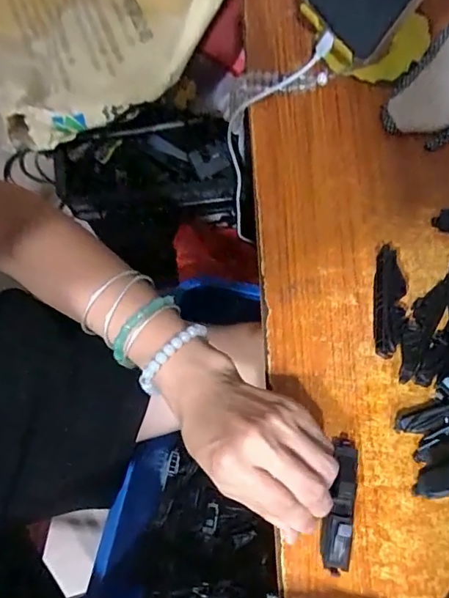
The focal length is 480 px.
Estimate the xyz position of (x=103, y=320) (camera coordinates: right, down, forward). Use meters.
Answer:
(-0.086, 0.019, 0.358)

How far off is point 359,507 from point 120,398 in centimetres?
30.9

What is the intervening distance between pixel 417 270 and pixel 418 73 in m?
0.172

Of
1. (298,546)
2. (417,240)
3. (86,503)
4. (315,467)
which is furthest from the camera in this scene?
(86,503)

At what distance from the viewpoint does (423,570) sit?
275 mm

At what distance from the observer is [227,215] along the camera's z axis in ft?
2.711

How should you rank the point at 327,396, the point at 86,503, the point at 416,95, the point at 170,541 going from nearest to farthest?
1. the point at 327,396
2. the point at 416,95
3. the point at 86,503
4. the point at 170,541

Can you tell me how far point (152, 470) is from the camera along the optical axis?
0.748m

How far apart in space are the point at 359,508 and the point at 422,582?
5.9cm

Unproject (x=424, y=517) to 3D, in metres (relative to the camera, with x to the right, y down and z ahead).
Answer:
(0.130, 0.143, 0.287)

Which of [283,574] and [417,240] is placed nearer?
[283,574]

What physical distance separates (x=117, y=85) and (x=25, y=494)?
554mm

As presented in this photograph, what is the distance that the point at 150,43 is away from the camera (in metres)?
0.765

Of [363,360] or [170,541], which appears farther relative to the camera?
[170,541]

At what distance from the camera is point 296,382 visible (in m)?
0.328

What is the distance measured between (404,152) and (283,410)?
0.779ft

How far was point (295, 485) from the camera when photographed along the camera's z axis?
0.253m

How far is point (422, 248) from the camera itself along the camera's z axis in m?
0.359

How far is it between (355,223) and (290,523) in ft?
0.733

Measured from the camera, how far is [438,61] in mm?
410

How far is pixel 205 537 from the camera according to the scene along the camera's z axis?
2.321 ft

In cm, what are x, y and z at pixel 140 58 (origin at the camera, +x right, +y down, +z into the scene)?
(-11.4, -32.6, 74.8)
